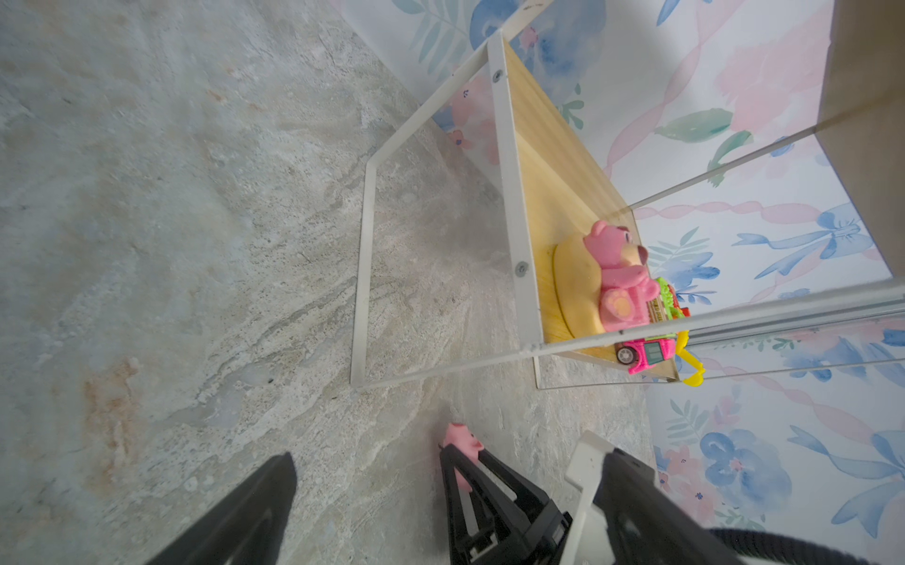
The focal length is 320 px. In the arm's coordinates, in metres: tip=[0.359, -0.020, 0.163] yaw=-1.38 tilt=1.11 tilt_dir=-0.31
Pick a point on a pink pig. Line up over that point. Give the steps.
Pink pig: pixel (460, 436)
Going straight down, the gripper lands at: (267, 463)
Error right in the image: about 0.154 m
Error up in the image: about 0.016 m
Image right, in the arm's axes = (cos(yaw), sin(yaw)) = (cos(-1.38), sin(-1.38)) = (0.190, -0.982)
Image up, in the arm's axes = (-sin(yaw), cos(yaw)) = (0.982, 0.190)
Move = error right * image right + error up * image up = 0.154 * (0.190, -0.982) + 0.016 * (0.982, 0.190) = (0.045, -0.148) m
Target = tip + move = (0.359, -0.020) + (0.045, -0.148) = (0.404, -0.168) m
Length of the move = sqrt(0.045^2 + (-0.148)^2) = 0.155 m
Lined up before the move (within 0.02 m)? 0.155 >= 0.02, so no
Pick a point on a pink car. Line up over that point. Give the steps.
Pink car: pixel (642, 351)
Going straight down, the gripper lands at: (267, 463)
Error right in the image: about 0.158 m
Error up in the image: about 0.057 m
Image right, in the arm's axes = (cos(yaw), sin(yaw)) = (cos(-1.38), sin(-1.38)) = (0.190, -0.982)
Image up, in the arm's axes = (-sin(yaw), cos(yaw)) = (0.982, 0.190)
Move = error right * image right + error up * image up = 0.158 * (0.190, -0.982) + 0.057 * (0.982, 0.190) = (0.086, -0.144) m
Target = tip + move = (0.359, -0.020) + (0.086, -0.144) = (0.445, -0.164) m
Length of the move = sqrt(0.086^2 + (-0.144)^2) = 0.168 m
Lined up before the move (within 0.02 m)? 0.168 >= 0.02, so no
